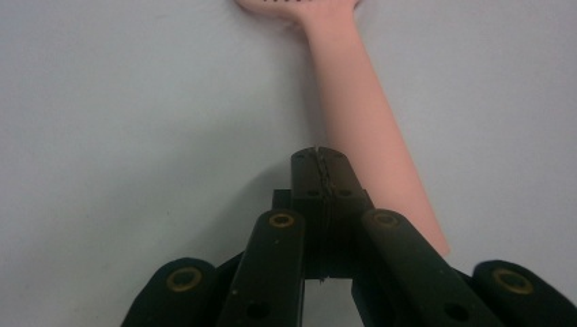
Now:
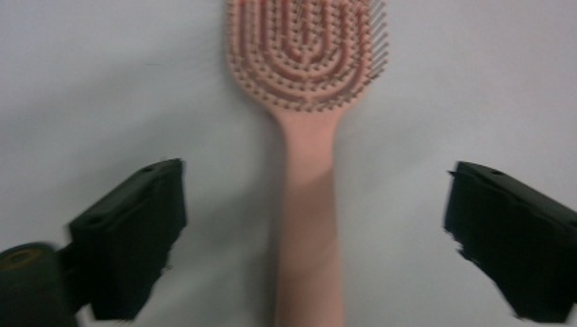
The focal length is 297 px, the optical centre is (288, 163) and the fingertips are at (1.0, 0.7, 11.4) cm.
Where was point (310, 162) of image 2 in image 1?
[338, 36]
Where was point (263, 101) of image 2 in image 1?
[273, 3]
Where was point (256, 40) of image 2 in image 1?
out of view
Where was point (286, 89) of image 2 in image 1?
out of view
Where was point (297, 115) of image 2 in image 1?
[311, 3]
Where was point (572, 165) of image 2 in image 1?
out of view
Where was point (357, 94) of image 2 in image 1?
out of view
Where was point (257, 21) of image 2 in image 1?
out of view
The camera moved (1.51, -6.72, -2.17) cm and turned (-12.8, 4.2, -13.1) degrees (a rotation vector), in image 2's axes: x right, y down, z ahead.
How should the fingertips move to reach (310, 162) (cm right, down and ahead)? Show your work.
Match in image 1: (338, 36)
Lens distortion: small
Without the rotation = (338, 36) rotated by (12.8, -4.2, 13.1) degrees = (359, -34)
Shift in y = -34 - 162 = -196 px
Pixels from centre = -34 - 163 = -197 px
Depth = (focal length × move down - pixels from centre × move ahead) / shift = (297 × (-6.72) - (-197) × (-2.17)) / (-196) = (-1995.84 - 427.49) / (-196) = -2423.33 / (-196) = 12.4 cm
Right of the camera = (x - centre x) × depth / focal length = (310 - 288) × 12.4 / 297 = 0.9 cm
Down from the camera = (y - centre y) × depth / focal length = (162 - 163) × 12.4 / 297 = 0.0 cm
From the fingertips = (right, down, depth) - fingertips = (0.9, 0.0, 12.4) - (1.0, 0.7, 11.4) = (-0.1, -0.7, 1.0) cm
Between the fingers? maybe
